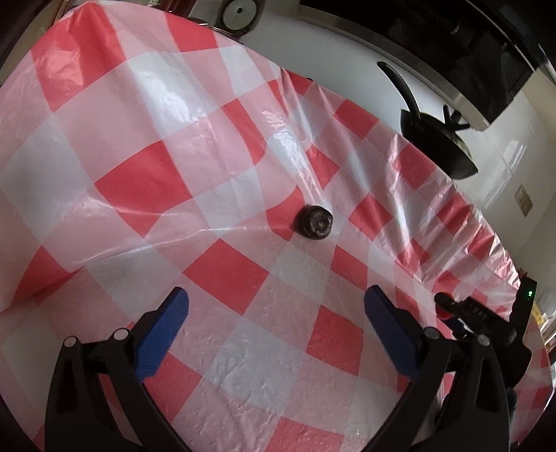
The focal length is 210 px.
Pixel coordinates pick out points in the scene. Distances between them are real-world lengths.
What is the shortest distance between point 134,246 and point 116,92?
0.109 metres

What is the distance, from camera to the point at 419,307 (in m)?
0.263

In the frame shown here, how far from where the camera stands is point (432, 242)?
292 mm

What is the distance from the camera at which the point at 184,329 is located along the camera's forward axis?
119mm

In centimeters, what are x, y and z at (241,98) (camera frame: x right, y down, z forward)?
(-3.3, -12.1, 17.0)

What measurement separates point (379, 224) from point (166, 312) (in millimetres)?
315

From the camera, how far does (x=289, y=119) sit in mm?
269

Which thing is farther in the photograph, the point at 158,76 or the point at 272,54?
the point at 272,54

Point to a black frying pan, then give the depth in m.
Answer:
[434,138], 0.392 m

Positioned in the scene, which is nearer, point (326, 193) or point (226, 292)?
point (226, 292)

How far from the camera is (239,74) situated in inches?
6.62

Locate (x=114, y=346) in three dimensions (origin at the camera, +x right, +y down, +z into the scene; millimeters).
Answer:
(-61, 44, 53)

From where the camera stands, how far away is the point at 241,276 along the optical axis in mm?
175

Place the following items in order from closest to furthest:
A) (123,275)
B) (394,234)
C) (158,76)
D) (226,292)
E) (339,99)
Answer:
(158,76) < (123,275) < (226,292) < (339,99) < (394,234)

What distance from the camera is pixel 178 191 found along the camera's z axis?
0.466 feet

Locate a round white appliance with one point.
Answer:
[240, 15]

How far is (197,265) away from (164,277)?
1.22 inches

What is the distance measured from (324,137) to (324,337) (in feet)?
0.863

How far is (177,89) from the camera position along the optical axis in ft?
0.333

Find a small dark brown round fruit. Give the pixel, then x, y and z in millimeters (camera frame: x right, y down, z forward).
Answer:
[314,221], at (44, -9, 253)
